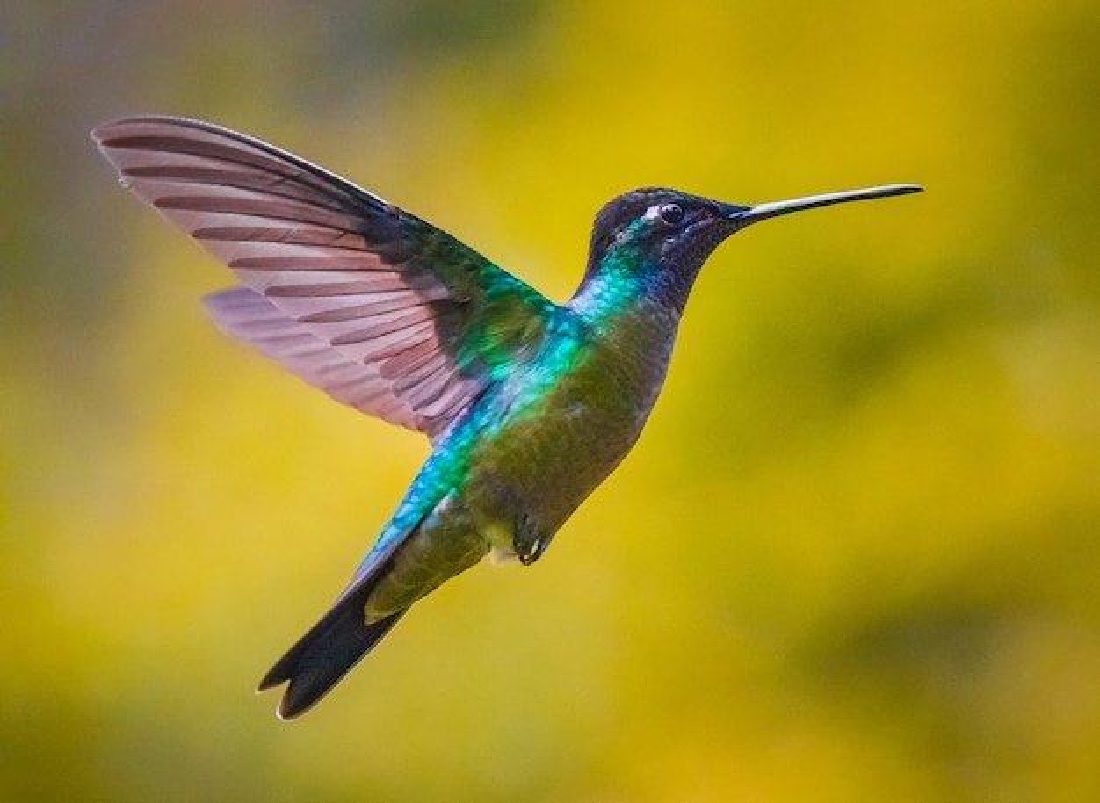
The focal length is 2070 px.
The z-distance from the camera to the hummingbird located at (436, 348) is 30.6 centimetres.
